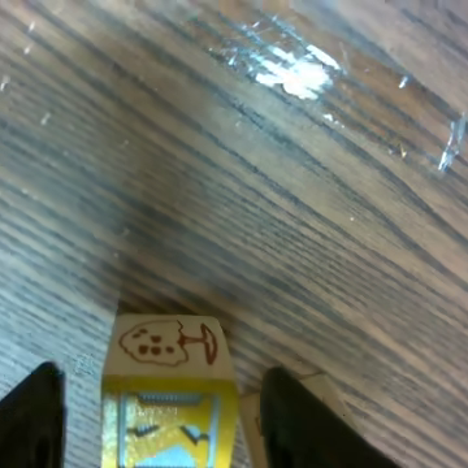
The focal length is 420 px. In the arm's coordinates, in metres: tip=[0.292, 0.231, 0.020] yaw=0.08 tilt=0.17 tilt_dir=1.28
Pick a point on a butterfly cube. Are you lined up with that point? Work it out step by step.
Butterfly cube: pixel (169, 389)
Going straight down, the gripper lands at: (172, 387)
Gap right in the picture: about -0.001 m
Gap up in the picture: about 0.000 m
Picture right, in the arm's axes = (cos(yaw), sin(yaw)) = (cos(0.08), sin(0.08)) = (0.997, 0.080)
Picture up, in the arm's axes = (-sin(yaw), cos(yaw)) = (-0.080, 0.997)
Move = gap right * picture right + gap up * picture up = -0.001 * (0.997, 0.080) + 0.000 * (-0.080, 0.997) = (-0.001, 0.000) m
Target = tip + move = (0.292, 0.231) + (-0.001, 0.000) = (0.291, 0.231) m
Distance to move = sqrt((-0.001)^2 + 0.000^2) = 0.001 m
Lined up (within 0.02 m)? 0.001 < 0.02, so yes
